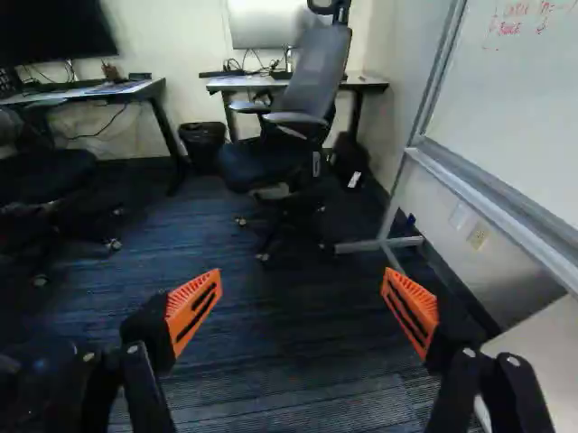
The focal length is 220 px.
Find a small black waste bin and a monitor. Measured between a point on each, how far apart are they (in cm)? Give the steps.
Small black waste bin: pixel (203, 137), depth ≈ 183.4 cm
Monitor: pixel (73, 20), depth ≈ 128.3 cm
Offset across the image ≈ 84.9 cm
Depth offset = 183.4 − 128.3 = 55.1 cm
Total distance = √(offset across the image² + depth offset²) = √(84.9² + 55.1²) = 101.2 cm
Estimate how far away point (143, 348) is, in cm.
10.1
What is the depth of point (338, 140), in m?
2.178
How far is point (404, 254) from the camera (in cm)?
128.0
